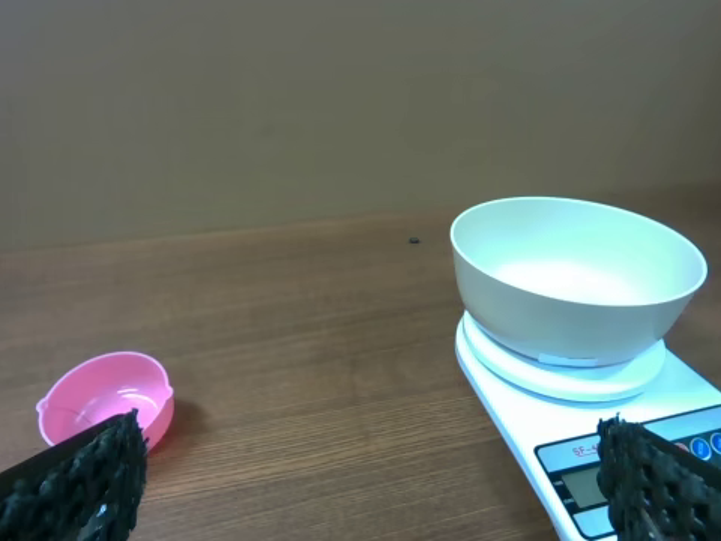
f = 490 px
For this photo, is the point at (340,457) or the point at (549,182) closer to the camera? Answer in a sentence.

Looking at the point at (340,457) and the point at (549,182), what sits nearer the lens is the point at (340,457).

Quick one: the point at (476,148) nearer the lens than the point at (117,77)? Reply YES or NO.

NO

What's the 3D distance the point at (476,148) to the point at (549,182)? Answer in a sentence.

The segment joining the point at (476,148) and the point at (549,182) has a length of 5.1 inches.

